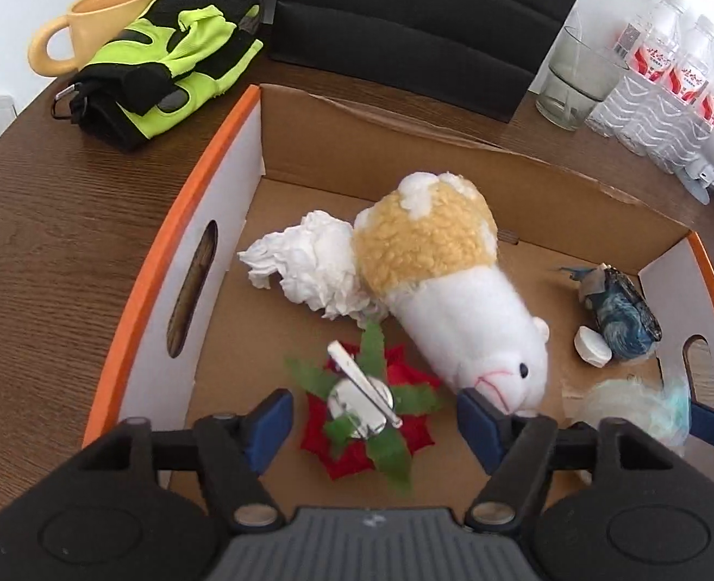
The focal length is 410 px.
Query: Taking 95mm as the threshold, is the surface at (507, 467) beyond it from the camera? (yes/no)
Result: No.
Query: need distance the surface at (501, 181) to the surface at (101, 458)
(Unit: millimeters) Digits only.
Result: 243
Query: Which is nearer to the camera, would you say: the surface at (442, 153) or the surface at (187, 262)?
Result: surface at (187, 262)
Query: How much farther from the viewer is the surface at (501, 181) than the surface at (190, 325) (millimeters)? Digits only.
Result: 64
